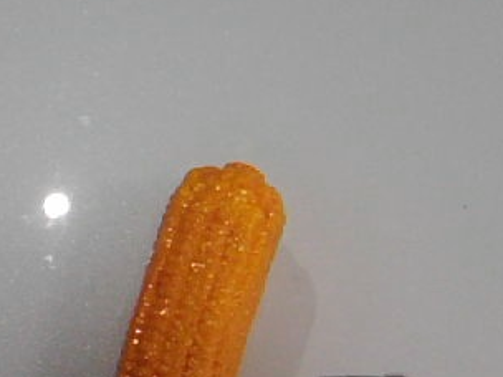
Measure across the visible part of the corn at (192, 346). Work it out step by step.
True span ≈ 4.2 cm
Opposite edges: (129, 327), (241, 361)
Span in the image = √((241 − 129)² + (361 − 327)²) = 117 px
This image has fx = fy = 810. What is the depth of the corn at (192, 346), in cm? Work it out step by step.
Depth = focal length × true span / span in the image = 810 × 4.2 / 117 = 29.1 cm
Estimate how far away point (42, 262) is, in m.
0.35
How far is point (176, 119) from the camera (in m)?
0.38
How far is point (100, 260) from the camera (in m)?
0.35
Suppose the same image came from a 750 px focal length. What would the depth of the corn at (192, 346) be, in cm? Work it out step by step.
Depth = focal length × true span / span in the image = 750 × 4.2 / 117 = 26.9 cm
